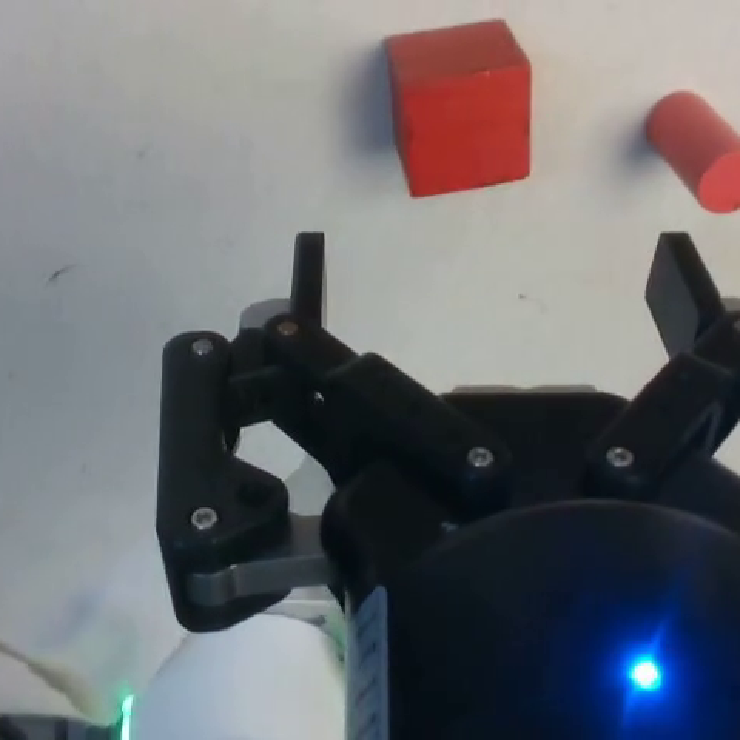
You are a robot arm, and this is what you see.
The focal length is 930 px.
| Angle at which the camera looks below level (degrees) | 51 |
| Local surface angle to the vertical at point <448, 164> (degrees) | 88 |
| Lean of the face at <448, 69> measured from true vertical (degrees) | 4 |
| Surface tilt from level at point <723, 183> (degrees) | 6 |
